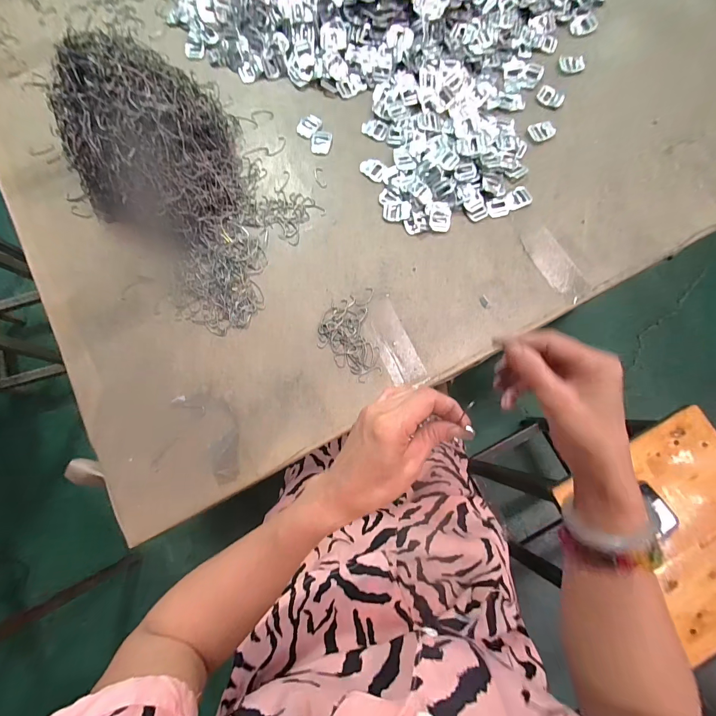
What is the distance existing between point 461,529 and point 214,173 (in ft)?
2.092

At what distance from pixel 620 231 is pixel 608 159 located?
0.380ft

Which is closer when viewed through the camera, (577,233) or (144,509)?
(144,509)

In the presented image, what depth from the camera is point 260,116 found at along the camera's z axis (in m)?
0.534

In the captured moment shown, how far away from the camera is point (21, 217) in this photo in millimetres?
497

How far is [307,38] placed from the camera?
1.749ft

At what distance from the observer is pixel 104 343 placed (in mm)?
455

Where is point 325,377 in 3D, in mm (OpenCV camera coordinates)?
(-43, 25, 446)

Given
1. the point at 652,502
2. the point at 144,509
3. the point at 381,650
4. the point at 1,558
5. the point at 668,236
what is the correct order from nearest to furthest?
the point at 381,650 < the point at 144,509 < the point at 668,236 < the point at 652,502 < the point at 1,558

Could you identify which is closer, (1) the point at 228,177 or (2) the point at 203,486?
(2) the point at 203,486

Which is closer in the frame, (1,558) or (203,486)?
(203,486)

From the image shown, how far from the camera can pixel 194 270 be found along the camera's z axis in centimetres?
47.5

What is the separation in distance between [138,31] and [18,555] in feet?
4.857

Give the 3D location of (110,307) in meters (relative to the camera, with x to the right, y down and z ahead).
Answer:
(-0.337, -0.069, 0.469)

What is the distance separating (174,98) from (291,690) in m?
0.607

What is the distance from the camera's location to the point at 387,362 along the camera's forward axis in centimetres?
44.6

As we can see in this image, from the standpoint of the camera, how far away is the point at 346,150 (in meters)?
0.518

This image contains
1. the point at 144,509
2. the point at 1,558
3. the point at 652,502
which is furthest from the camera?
the point at 1,558

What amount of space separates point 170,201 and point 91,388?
0.264 meters

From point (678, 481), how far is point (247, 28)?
1.014 metres

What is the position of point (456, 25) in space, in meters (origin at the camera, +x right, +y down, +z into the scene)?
(0.151, -0.509, 0.527)

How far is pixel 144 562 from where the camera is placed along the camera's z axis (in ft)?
3.557

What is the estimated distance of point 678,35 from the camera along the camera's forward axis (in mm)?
553
